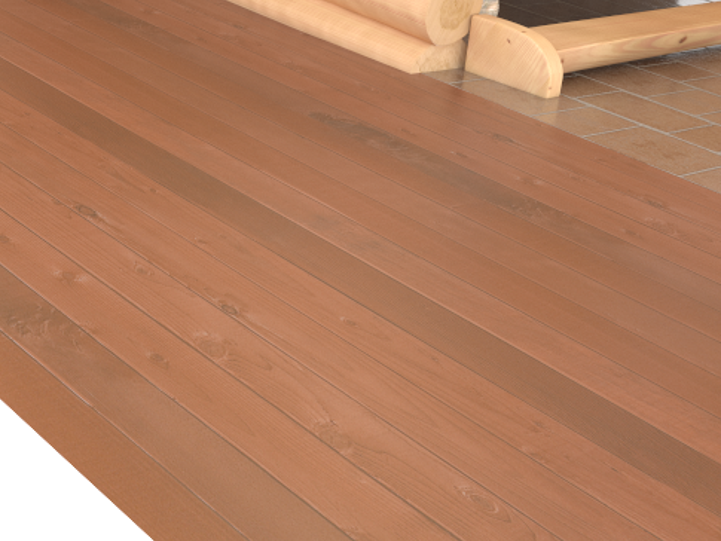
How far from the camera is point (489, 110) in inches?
228

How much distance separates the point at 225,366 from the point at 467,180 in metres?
1.80

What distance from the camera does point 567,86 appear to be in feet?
20.7

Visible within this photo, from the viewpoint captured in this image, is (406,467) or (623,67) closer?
(406,467)

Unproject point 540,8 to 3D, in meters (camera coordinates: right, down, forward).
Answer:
(1.08, -1.57, 7.93)

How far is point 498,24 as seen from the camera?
6.18 meters

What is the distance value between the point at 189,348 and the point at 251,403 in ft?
1.04

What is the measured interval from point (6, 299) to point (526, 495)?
1.54 m

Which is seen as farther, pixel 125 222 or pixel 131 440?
pixel 125 222

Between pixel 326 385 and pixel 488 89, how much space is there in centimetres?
306

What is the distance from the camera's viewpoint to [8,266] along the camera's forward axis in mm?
3785

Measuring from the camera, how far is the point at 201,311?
3656mm

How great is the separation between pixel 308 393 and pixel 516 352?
0.66 m

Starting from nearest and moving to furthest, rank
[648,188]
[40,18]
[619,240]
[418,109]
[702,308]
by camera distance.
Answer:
[702,308] < [619,240] < [648,188] < [418,109] < [40,18]

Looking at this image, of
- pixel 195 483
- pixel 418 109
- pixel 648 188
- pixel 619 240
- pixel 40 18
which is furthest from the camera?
pixel 40 18

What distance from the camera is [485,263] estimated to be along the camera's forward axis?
13.7 feet

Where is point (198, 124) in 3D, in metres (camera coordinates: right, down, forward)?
(-0.63, -0.57, 5.17)

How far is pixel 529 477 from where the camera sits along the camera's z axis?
3.04 metres

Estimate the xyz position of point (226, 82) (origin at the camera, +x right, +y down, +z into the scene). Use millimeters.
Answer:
(-579, -813, 5742)

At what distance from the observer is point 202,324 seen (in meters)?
3.58

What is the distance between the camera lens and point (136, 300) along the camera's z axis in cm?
367

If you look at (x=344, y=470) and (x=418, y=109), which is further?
(x=418, y=109)

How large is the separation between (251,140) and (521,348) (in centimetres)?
180
